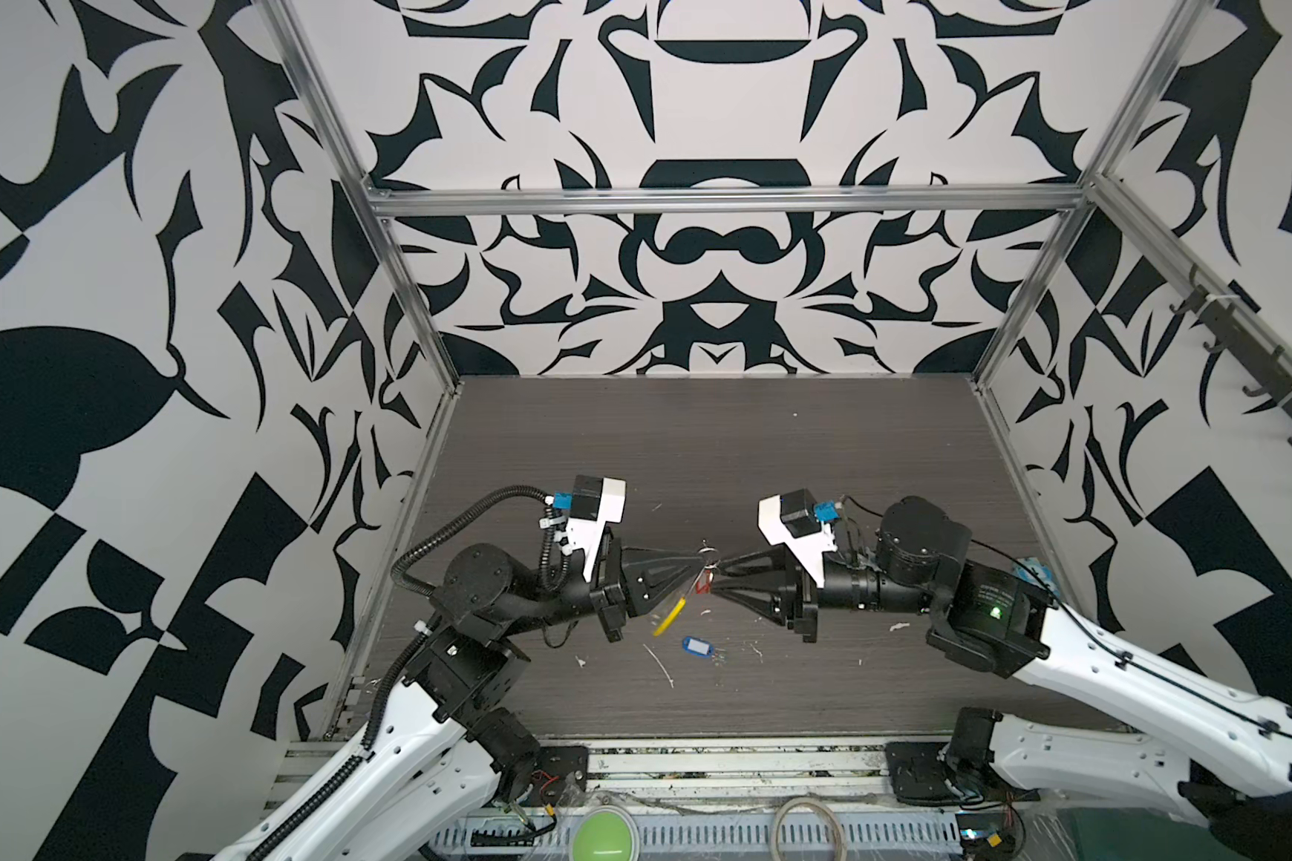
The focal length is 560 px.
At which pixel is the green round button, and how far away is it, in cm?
(604, 848), 68.9 cm
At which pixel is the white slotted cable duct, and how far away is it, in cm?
(854, 829), 72.1 cm
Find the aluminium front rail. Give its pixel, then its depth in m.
(672, 773), 0.762 m
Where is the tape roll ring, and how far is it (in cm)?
(842, 845), 68.8 cm
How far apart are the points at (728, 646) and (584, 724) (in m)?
0.236
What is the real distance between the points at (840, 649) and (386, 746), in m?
0.631
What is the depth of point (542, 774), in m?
0.747
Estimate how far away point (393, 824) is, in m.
0.550
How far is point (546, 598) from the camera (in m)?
0.521
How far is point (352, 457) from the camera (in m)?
0.940
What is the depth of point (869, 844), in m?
0.711
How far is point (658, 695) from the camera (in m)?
0.825
